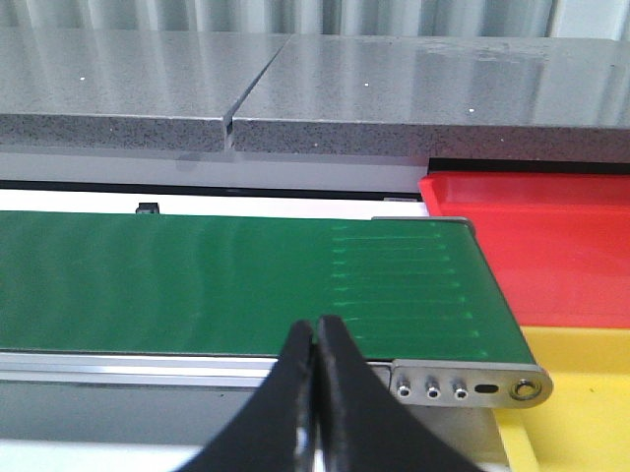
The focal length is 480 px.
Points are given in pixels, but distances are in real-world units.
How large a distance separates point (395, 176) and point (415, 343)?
318 millimetres

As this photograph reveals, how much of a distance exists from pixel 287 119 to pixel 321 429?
1.463 feet

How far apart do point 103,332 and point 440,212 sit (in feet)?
1.051

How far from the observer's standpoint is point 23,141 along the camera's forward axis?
0.542m

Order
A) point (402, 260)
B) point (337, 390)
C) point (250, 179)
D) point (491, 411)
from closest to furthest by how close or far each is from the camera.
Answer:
point (337, 390) → point (491, 411) → point (402, 260) → point (250, 179)

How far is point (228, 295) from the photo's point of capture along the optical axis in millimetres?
297

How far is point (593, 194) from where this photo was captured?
1.754 feet

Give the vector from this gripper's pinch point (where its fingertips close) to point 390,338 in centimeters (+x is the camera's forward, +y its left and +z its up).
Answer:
(14.7, -3.9, -3.0)

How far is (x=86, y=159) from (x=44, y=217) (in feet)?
0.671

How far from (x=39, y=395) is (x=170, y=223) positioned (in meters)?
0.146

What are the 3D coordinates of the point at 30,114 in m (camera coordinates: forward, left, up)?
(0.525, 0.303, 0.118)

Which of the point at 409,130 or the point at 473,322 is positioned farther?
the point at 409,130

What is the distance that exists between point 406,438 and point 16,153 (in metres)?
0.620

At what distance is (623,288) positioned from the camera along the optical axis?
41.3 centimetres

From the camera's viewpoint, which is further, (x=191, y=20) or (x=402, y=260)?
(x=191, y=20)

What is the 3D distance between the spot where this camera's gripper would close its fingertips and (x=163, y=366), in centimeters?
16.7

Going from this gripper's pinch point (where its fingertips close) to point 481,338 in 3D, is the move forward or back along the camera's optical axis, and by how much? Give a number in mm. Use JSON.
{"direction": "forward", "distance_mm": 147}

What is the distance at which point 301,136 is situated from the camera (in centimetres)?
51.9

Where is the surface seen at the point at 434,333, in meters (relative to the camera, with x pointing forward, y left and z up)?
(0.268, -0.067, -0.060)

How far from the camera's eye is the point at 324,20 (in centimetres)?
107.8

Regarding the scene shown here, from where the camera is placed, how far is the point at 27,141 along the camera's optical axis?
0.541 m

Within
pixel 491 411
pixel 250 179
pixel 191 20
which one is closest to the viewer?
pixel 491 411

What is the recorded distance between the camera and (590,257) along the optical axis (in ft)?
1.498

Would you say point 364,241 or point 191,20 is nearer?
point 364,241

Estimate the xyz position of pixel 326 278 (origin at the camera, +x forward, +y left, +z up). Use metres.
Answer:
(0.312, -0.009, -0.035)

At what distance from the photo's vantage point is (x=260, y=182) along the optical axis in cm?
56.8

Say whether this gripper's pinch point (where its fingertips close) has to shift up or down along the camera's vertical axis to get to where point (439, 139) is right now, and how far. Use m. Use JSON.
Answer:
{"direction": "up", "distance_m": 0.122}
